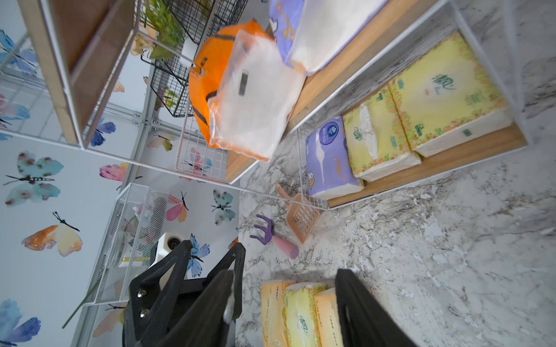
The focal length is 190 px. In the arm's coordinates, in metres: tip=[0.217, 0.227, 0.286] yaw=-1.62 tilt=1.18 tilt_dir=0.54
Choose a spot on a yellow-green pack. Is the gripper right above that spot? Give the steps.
Yellow-green pack: at (450, 104)
Spot straight below the gripper: (456, 271)
Offset right in the image ≈ 0.060 m (measured parallel to the ground, though from here the point appears left of the landing spot)
Offset up in the image ≈ 0.177 m
Image right, in the arm's axes = (cos(yaw), sin(yaw)) = (cos(-1.62), sin(-1.62)) = (-0.049, -0.999)
Image up, in the arm's axes = (-sin(yaw), cos(yaw)) = (0.999, -0.049)
Move = offset right × image right + offset up × image up = 0.060 × (-0.049, -0.999) + 0.177 × (0.999, -0.049) = (0.174, -0.069) m
Target = tip + move = (0.217, 0.227) + (0.174, -0.069) = (0.391, 0.158) m
Length of the move = √(0.174² + (-0.069)²) = 0.187 m
Lined up (within 0.02 m)? 0.187 ≥ 0.02, so no
